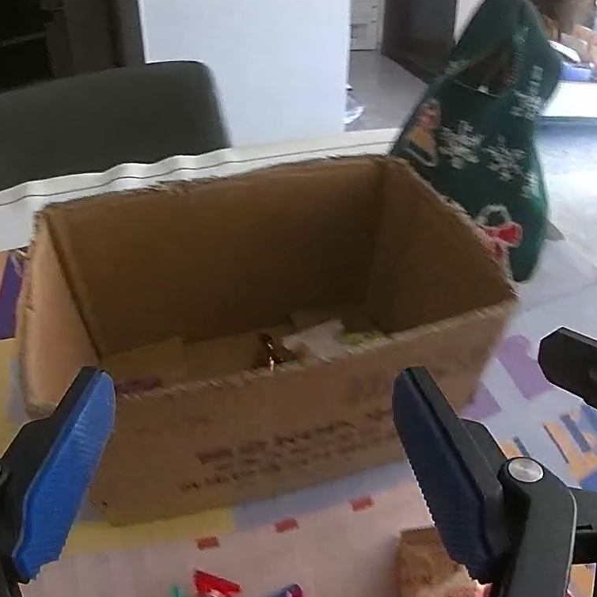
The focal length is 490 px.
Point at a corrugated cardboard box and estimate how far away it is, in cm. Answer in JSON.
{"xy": [164, 286], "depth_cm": 33.8}
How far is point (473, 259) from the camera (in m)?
0.25
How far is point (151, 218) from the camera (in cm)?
30.1
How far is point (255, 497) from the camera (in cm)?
27.8
